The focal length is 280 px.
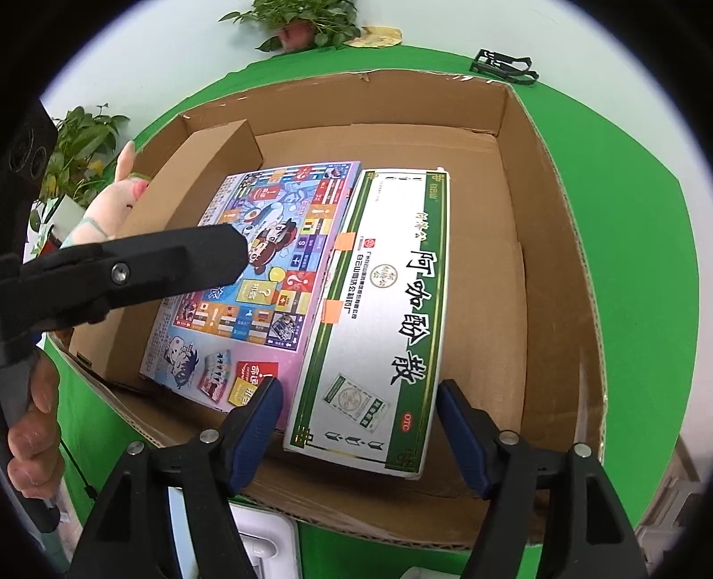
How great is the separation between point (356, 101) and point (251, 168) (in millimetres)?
142

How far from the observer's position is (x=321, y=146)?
26.4cm

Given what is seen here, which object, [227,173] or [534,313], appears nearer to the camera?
[534,313]

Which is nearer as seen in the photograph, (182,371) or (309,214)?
(182,371)

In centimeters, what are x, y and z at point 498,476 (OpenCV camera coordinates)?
(4.0, 4.6, 6.1)

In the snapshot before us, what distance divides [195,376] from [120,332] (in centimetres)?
6.5

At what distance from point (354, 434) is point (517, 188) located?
0.215m

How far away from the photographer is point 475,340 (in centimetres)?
15.6

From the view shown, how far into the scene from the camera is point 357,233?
15.2 centimetres

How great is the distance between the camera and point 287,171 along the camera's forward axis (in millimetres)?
193

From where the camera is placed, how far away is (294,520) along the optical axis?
123 millimetres

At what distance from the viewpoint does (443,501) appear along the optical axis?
0.113 metres

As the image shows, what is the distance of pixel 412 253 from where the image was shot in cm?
14.0

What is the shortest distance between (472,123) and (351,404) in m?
0.309

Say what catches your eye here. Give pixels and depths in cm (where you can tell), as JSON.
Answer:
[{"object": "green mat", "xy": [637, 223]}, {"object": "black clip", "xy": [504, 65]}, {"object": "white-and-green medicine box", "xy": [392, 321], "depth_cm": 12.6}, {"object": "cardboard box", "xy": [557, 187], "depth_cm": 11.6}]

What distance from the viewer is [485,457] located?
66mm

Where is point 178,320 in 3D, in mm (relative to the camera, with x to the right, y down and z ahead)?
(-116, 5, 152)

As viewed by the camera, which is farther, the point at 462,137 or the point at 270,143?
the point at 270,143
